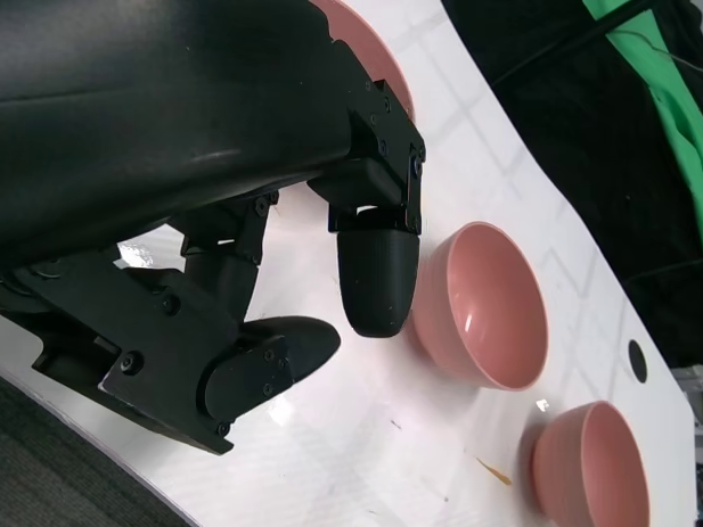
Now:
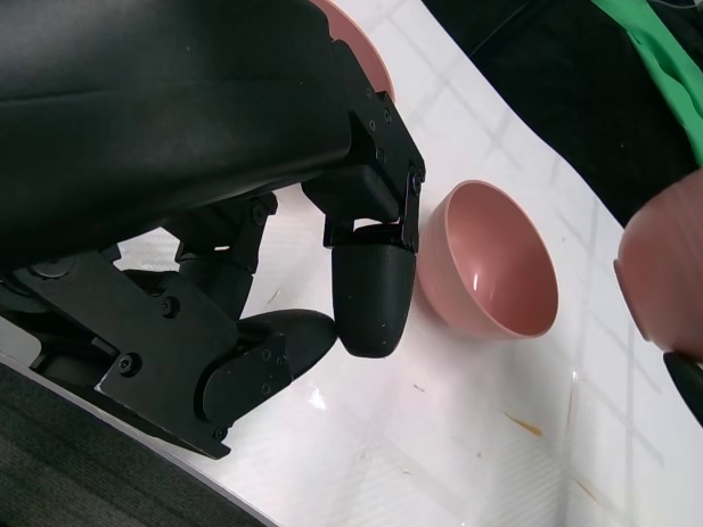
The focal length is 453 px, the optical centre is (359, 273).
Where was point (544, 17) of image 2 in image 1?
[570, 59]
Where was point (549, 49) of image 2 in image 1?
[571, 91]
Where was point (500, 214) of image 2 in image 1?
[503, 257]
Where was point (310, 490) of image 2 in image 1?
[271, 521]
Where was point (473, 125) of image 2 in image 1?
[487, 159]
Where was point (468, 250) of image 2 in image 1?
[465, 288]
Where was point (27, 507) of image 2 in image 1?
out of view
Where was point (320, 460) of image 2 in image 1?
[286, 491]
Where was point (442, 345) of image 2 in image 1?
[425, 382]
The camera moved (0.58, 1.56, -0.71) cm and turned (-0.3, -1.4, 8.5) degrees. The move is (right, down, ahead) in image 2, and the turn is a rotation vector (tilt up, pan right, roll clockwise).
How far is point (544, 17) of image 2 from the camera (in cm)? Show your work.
Same point in image 1: (570, 59)
Lens distortion: small
With the camera's turn undone = (570, 59) rotated by (0.3, 1.4, -8.5) degrees = (549, 24)
Disparity in y = 24 - 17 = 7 px, too small to triangulate
Depth by eye: about 69.3 cm
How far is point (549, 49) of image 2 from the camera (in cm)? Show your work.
Same point in image 1: (571, 91)
Lens distortion: small
With the camera's turn undone = (571, 91) rotated by (0.3, 1.4, -8.5) degrees = (555, 56)
Disparity in y = 56 - 49 = 7 px, too small to triangulate
Depth by eye: about 71.9 cm
